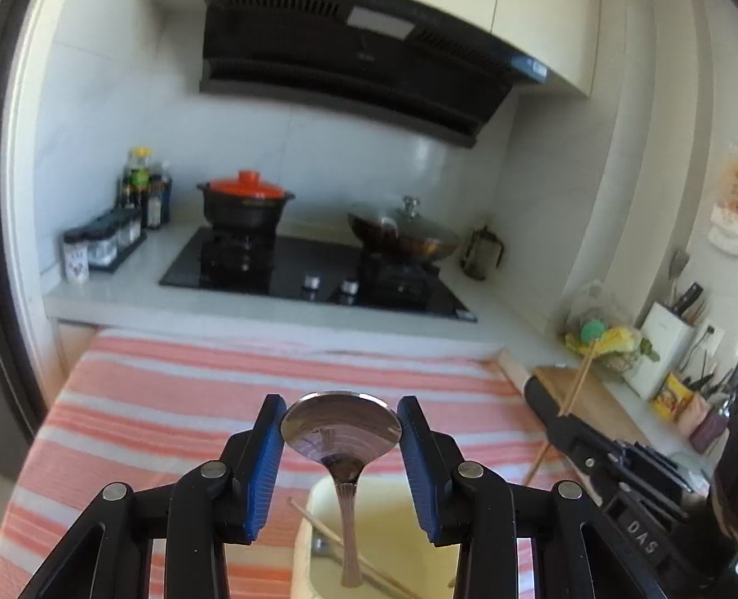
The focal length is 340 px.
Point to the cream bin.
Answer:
(312,588)

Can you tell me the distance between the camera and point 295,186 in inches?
41.47

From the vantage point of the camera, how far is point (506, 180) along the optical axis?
3.750 feet

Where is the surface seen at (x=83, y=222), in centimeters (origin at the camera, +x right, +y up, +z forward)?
(-66.4, 19.7, 57.8)

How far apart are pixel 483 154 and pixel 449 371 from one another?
86.3 cm

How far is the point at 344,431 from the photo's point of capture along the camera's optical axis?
112mm

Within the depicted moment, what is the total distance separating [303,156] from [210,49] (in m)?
0.465

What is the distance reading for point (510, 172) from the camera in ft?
3.680

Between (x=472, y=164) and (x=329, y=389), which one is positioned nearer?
(x=329, y=389)

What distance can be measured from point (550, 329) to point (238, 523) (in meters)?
1.028

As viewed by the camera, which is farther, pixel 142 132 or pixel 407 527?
pixel 142 132

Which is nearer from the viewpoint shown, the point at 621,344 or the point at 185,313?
the point at 185,313

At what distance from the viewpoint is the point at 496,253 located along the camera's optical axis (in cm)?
114.9

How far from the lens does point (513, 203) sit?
110.1 cm

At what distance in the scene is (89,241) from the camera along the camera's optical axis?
1.731 feet

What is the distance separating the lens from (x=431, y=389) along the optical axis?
634 millimetres

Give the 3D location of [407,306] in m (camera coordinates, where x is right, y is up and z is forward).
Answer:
(0.090, -0.017, 0.801)

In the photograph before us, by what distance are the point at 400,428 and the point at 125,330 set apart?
2.040 ft
